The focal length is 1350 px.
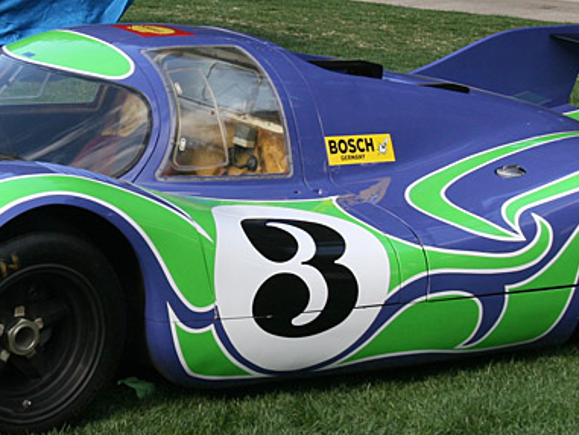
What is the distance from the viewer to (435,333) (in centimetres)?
497

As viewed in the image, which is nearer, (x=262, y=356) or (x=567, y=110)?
(x=262, y=356)

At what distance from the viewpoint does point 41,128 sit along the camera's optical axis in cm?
481

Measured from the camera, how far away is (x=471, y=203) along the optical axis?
210 inches

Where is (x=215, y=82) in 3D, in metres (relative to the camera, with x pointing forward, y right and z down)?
(5.03, -0.28, -0.50)

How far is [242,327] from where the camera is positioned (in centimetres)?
452

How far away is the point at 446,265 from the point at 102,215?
1394 mm

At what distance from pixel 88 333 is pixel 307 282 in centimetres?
81

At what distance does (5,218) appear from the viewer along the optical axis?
4.01m

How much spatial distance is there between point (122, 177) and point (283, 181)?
640 millimetres

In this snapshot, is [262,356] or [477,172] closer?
[262,356]

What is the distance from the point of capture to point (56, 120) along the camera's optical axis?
4.83 meters

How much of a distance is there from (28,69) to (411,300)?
1676 mm

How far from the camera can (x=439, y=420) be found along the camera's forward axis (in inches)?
181

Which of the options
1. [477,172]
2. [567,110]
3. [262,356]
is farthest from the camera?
[567,110]

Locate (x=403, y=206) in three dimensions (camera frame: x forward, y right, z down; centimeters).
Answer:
(517, 43, -4)

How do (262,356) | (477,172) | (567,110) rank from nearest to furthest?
1. (262,356)
2. (477,172)
3. (567,110)

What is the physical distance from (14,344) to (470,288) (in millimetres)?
1751

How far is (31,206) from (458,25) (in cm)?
1073

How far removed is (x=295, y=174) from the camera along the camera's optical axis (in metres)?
5.03

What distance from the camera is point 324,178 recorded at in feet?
16.8

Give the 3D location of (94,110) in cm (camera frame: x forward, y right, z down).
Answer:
(486, -71, -39)
